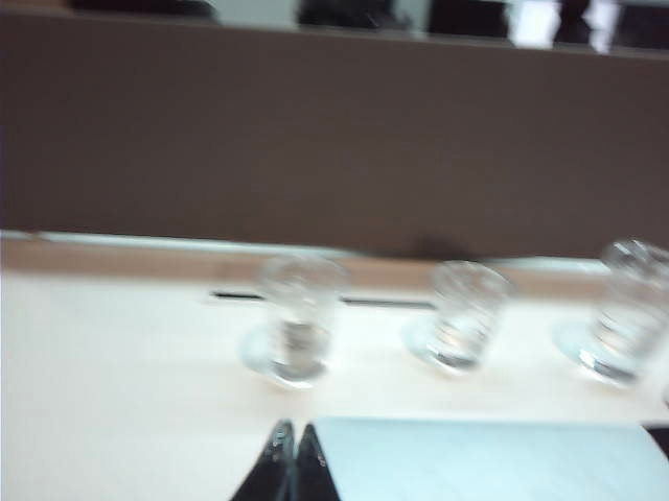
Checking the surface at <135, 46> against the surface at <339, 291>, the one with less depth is the surface at <339, 291>.
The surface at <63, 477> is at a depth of 39.9 cm.
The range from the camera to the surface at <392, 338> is 59.7 cm.
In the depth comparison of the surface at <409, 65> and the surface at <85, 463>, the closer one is the surface at <85, 463>.
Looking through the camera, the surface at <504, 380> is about 54.0 cm away.
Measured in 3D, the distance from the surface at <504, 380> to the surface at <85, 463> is 42.8 cm.
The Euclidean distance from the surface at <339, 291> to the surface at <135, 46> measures 41.8 cm.
